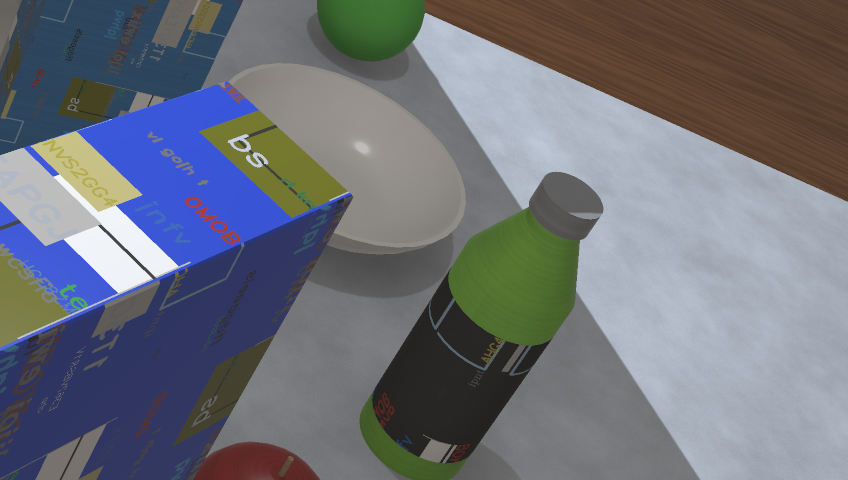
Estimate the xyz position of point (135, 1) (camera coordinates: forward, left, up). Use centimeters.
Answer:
(78.0, 13.0, 10.7)

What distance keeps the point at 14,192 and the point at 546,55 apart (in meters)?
2.15

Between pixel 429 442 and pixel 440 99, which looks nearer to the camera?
pixel 429 442

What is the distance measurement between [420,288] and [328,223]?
0.38 meters

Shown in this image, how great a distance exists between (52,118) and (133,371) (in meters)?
0.32

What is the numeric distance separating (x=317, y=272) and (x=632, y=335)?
0.657 feet

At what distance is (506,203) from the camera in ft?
3.41

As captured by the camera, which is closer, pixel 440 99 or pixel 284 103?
pixel 284 103

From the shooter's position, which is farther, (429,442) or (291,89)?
(291,89)

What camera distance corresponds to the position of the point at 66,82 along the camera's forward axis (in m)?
0.80

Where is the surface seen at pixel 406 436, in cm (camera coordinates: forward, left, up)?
(81.2, 0.8, -9.2)

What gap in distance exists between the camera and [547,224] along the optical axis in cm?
74.9

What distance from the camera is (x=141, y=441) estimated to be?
1.870 feet

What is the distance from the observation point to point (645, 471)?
910 mm

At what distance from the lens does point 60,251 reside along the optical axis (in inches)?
18.87

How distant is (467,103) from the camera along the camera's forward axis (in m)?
1.11

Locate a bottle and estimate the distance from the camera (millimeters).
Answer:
(481, 333), 771 millimeters

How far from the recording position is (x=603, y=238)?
41.74 inches
